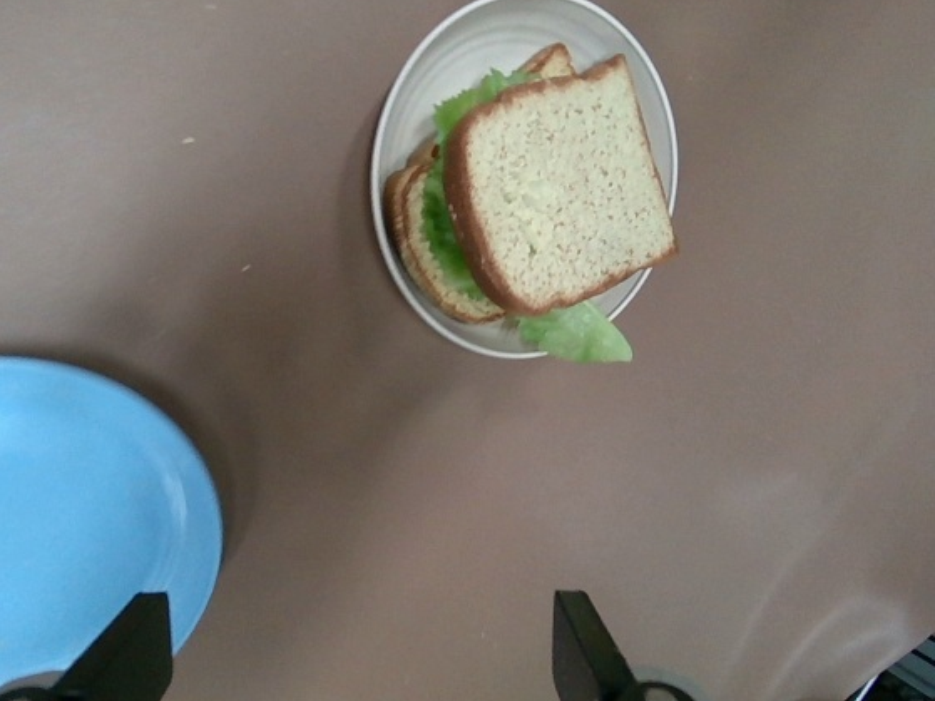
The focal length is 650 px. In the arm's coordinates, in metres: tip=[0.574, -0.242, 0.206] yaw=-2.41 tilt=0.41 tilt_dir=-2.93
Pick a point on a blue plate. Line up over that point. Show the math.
Blue plate: pixel (34, 496)
Going straight down, the gripper lands at: (248, 375)
Error right in the image ≈ -0.110 m
Error up in the image ≈ -0.044 m
Image right, in the arm's axes = (cos(yaw), sin(yaw)) = (cos(-2.41), sin(-2.41)) = (-0.744, -0.668)
Image up, in the arm's axes = (-sin(yaw), cos(yaw)) = (0.668, -0.744)
Move = error right * image right + error up * image up = -0.110 * (-0.744, -0.668) + (-0.044) * (0.668, -0.744) = (0.052, 0.106) m
Goal = tip + move = (0.574, -0.242) + (0.052, 0.106) = (0.626, -0.136) m
Length of the move = sqrt(0.052^2 + 0.106^2) = 0.118 m
Lined up to begin with (within 0.02 m)? 0.118 >= 0.02, so no
